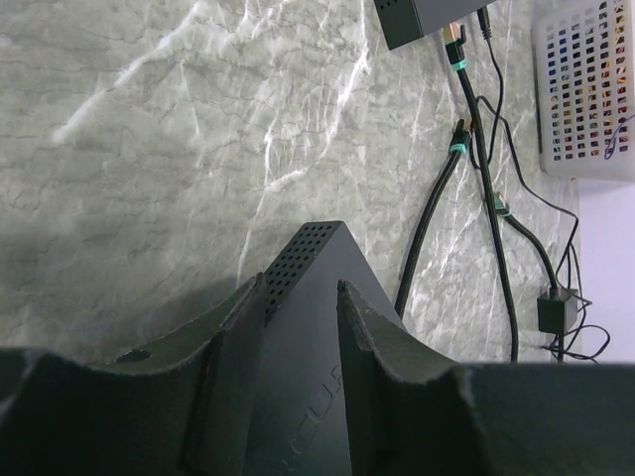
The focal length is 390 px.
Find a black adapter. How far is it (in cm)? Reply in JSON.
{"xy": [557, 302], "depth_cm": 46.7}
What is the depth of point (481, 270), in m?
0.36
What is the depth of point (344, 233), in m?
0.18
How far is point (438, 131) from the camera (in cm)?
29.9
